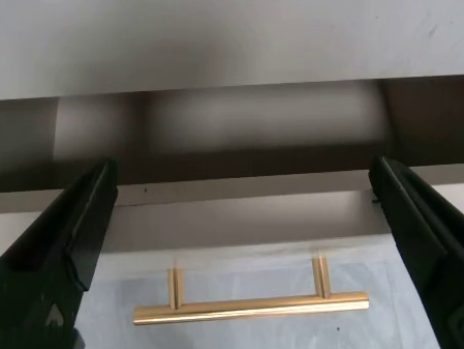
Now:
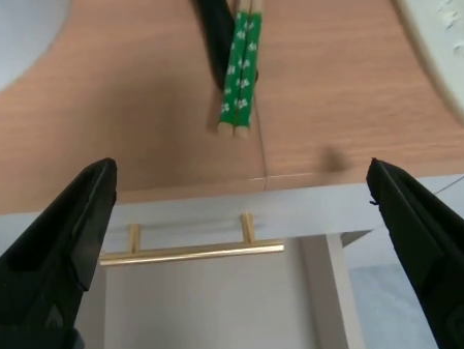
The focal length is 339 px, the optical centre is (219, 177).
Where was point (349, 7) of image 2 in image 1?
out of view
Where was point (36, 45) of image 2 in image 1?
out of view
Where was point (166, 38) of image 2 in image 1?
out of view
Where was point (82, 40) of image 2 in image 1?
out of view
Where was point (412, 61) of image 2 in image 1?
out of view
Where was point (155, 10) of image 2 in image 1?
out of view
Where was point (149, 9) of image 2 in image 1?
out of view
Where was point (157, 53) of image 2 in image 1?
out of view
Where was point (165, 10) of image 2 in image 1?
out of view
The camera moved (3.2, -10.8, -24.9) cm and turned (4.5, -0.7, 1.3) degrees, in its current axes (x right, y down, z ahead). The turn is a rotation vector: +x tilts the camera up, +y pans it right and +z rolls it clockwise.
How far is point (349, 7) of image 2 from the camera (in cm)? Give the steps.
In image 1: out of view, so can't triangulate
Depth by eye ≈ 19.2 cm
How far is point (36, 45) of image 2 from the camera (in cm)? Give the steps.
In image 1: out of view, so can't triangulate
Depth by eye ≈ 18.0 cm
